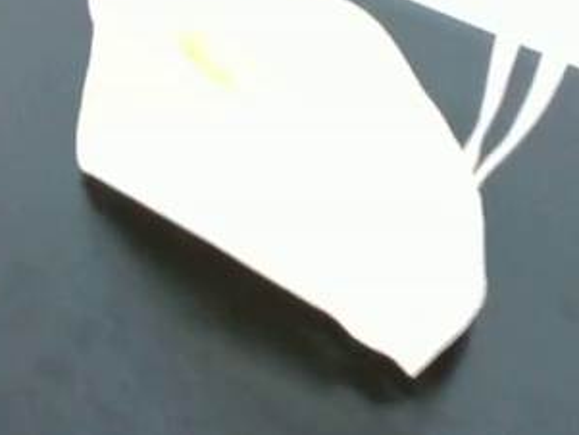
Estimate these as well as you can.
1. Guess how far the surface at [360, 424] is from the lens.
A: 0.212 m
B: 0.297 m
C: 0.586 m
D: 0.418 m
D
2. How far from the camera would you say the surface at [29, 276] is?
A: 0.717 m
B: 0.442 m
B
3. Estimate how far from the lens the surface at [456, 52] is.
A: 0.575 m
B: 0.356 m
A
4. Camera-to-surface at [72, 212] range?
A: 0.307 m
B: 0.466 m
B
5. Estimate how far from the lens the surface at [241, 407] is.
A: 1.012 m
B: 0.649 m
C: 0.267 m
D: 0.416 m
D
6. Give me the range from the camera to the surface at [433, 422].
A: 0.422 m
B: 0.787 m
A
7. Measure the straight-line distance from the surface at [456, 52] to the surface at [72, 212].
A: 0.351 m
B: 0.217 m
B
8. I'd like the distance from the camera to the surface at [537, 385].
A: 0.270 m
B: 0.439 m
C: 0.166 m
B
